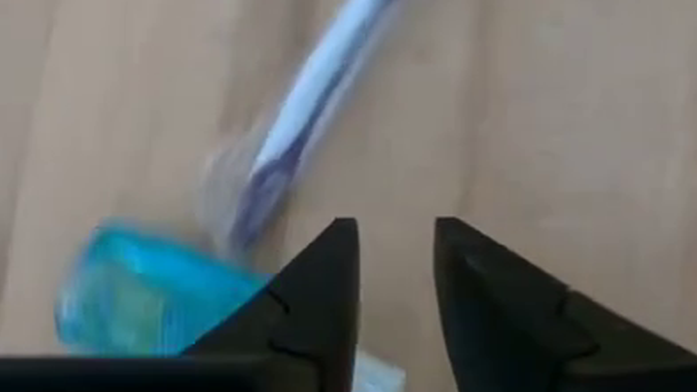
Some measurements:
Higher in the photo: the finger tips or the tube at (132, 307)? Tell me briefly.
The finger tips are higher in the photo.
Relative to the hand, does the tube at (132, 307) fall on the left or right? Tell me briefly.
Left, I think.
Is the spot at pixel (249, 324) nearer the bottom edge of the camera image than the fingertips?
Yes.
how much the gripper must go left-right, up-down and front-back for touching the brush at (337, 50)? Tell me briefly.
Go 0.4in left, 1.0in up and 2.0in forward.
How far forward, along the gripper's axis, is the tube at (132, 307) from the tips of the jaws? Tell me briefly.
0.9in forward.
